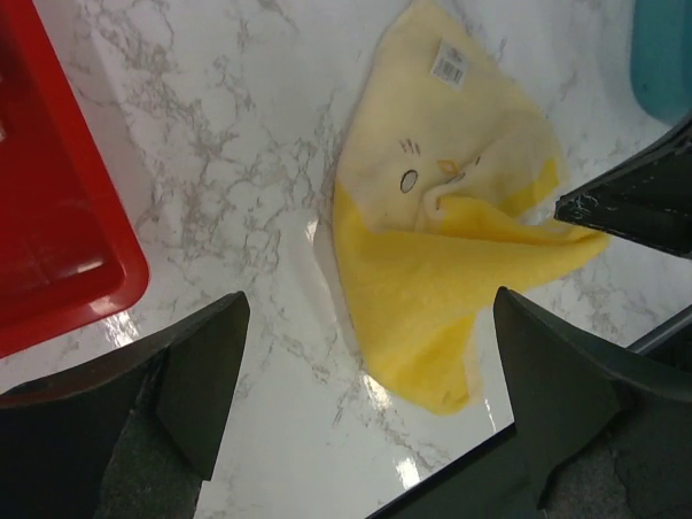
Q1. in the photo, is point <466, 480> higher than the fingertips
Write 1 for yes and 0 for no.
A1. 0.

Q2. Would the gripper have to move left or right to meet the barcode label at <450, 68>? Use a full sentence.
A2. From the hand's current position, the barcode label at <450, 68> is to the right.

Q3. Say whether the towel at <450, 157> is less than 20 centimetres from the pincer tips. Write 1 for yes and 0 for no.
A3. 0

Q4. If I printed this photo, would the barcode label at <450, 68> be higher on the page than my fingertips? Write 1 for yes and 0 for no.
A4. 1.

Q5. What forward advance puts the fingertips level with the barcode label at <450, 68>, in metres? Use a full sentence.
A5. The fingertips would draw level with the barcode label at <450, 68> after a forward move of 0.295 metres.

